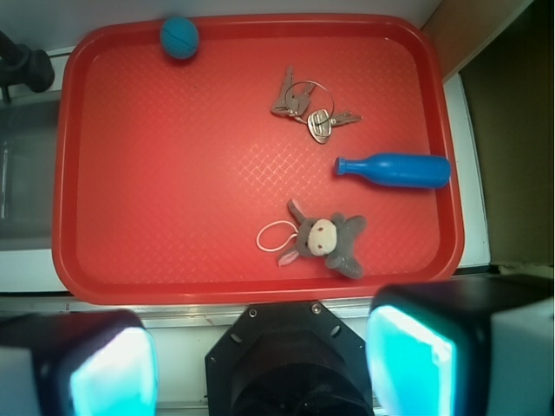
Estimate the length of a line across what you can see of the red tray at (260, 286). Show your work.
Actual span ≈ 42.1 cm
Edges: (55, 167), (452, 150)
Span in pixels = √((452 − 55)² + (167 − 150)²) = 397 px
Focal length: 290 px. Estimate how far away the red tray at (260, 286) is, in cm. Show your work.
Depth = focal length × actual span / span in pixels = 290 × 42.1 / 397 = 30.8 cm
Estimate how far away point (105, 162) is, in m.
0.303
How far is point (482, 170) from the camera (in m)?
0.313
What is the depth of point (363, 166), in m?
0.286
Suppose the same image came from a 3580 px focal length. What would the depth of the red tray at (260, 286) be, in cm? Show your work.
Depth = focal length × actual span / span in pixels = 3580 × 42.1 / 397 = 379.6 cm
